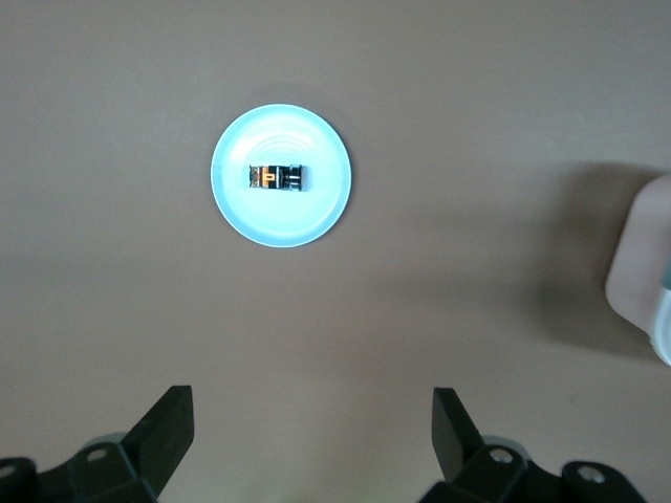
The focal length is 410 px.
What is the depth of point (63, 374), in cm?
62.8
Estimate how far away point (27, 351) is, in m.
0.62
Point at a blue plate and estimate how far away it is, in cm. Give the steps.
Position in the image: (283, 135)
Opposite edges: (281, 105), (281, 246)
Size in pixels = 246 − 105 = 141 px
True size ≈ 18.5 cm
Distance = focal length × true size ÷ size in pixels = 410 × 18.5 ÷ 141 = 53.8 cm
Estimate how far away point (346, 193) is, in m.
0.54
